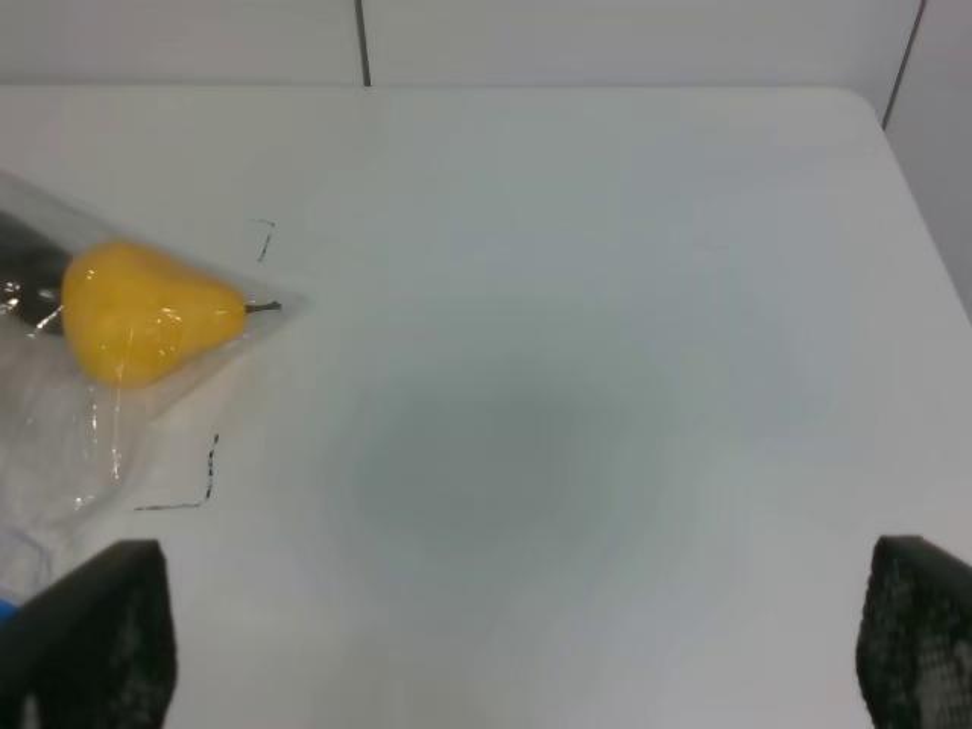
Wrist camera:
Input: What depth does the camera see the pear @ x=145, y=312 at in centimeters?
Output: Approximately 46.5 cm.
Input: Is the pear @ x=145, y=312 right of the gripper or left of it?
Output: I'd say left.
